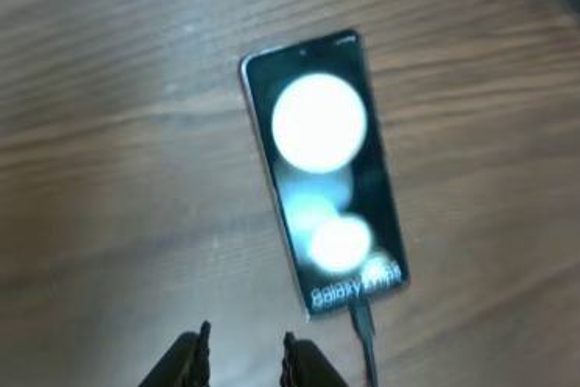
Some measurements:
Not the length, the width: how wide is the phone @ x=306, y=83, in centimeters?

6.9 centimeters

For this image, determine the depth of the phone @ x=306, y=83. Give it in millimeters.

The depth is 281 millimeters.

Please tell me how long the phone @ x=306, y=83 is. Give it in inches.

I'd put the phone @ x=306, y=83 at 6.1 inches.

